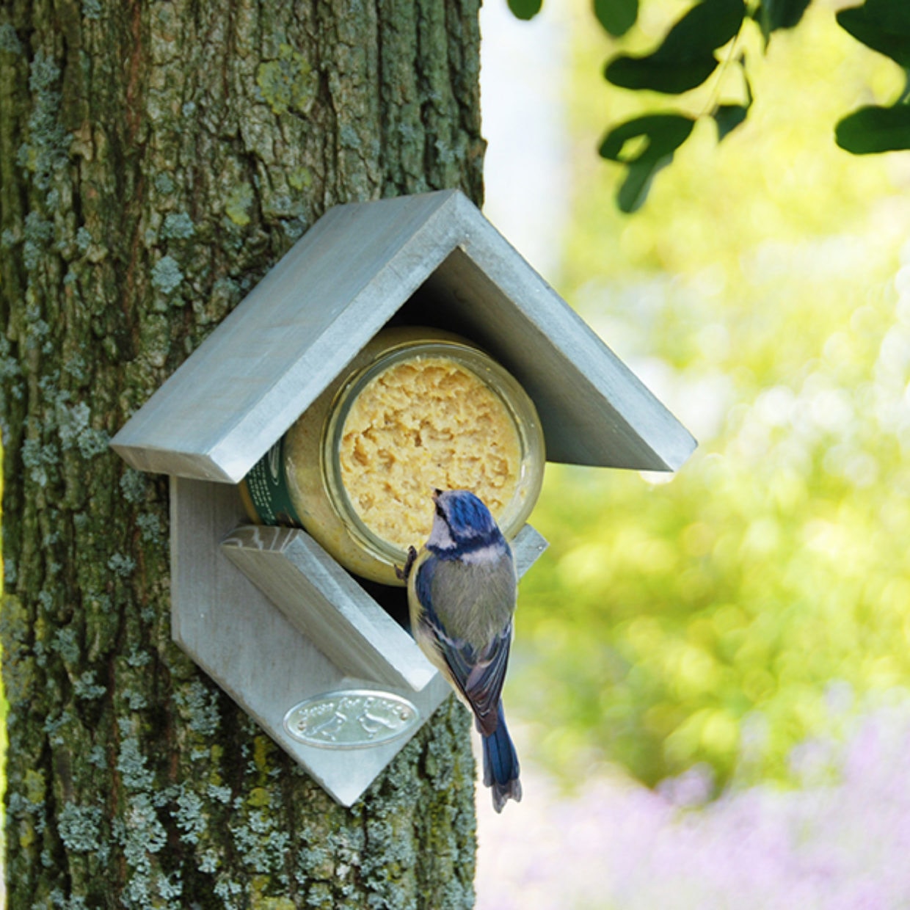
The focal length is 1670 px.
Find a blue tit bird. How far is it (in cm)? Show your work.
Location: (470, 621)
Edge pixels: (448, 489), (500, 809)
Span in pixels = √((500 − 448)² + (809 − 489)²) = 324 px
True span ≈ 10.8 cm
Distance from the camera = focal length × true span ÷ span in pixels = 1670 × 10.8 ÷ 324 = 55.7 cm
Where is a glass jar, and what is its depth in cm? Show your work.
Location: (402, 450)
Edge pixels: (252, 516), (525, 396)
Span in pixels = √((525 − 252)² + (516 − 396)²) = 298 px
True span ≈ 10.1 cm
Distance from the camera = focal length × true span ÷ span in pixels = 1670 × 10.1 ÷ 298 = 56.6 cm
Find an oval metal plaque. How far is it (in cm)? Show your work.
Location: (351, 718)
Edge pixels: (284, 723), (419, 715)
Span in pixels = √((419 − 284)² + (723 − 715)²) = 135 px
True span ≈ 4.9 cm
Distance from the camera = focal length × true span ÷ span in pixels = 1670 × 4.9 ÷ 135 = 60.6 cm
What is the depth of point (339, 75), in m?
0.63
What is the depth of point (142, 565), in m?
0.62
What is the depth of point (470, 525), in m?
0.54
